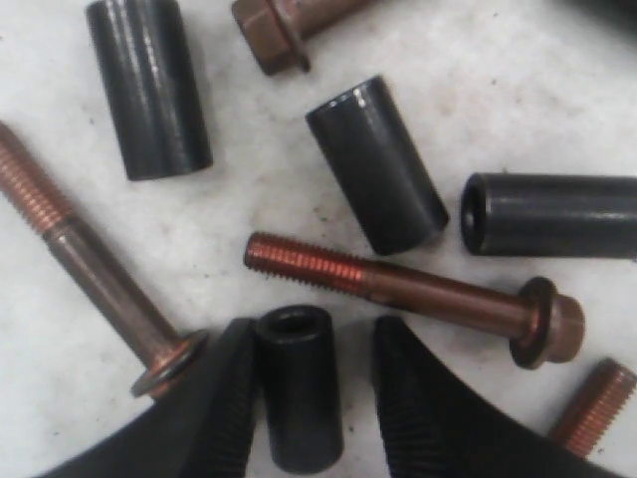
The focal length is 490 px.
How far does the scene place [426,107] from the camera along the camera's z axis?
4.22 inches

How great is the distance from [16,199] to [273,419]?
74mm

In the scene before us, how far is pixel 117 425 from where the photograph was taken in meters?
0.127

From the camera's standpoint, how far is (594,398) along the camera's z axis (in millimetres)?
117

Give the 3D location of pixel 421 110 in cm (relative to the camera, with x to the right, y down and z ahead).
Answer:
(2.2, -2.3, 10.7)

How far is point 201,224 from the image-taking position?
114mm

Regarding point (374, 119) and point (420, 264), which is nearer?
point (374, 119)

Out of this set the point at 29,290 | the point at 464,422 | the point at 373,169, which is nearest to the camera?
the point at 464,422

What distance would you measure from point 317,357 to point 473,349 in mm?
41

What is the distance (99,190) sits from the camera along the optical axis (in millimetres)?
112

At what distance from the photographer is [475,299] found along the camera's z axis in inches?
4.24

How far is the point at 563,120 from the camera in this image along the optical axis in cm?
10.8

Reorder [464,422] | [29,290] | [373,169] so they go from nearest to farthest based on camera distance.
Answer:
[464,422] → [373,169] → [29,290]

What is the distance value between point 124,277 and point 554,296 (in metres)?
0.093

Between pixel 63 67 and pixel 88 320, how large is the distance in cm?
5.9

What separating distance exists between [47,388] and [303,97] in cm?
9.7

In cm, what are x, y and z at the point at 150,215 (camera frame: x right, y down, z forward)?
(-3.9, 0.0, 11.3)

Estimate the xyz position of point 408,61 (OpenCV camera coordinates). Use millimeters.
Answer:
(19, -33, 105)

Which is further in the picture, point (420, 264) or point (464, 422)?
point (420, 264)

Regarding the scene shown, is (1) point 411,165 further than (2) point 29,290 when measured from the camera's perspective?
No

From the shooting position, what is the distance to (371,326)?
0.394 feet

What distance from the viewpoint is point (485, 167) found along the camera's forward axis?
0.363ft

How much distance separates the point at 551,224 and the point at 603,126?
28mm
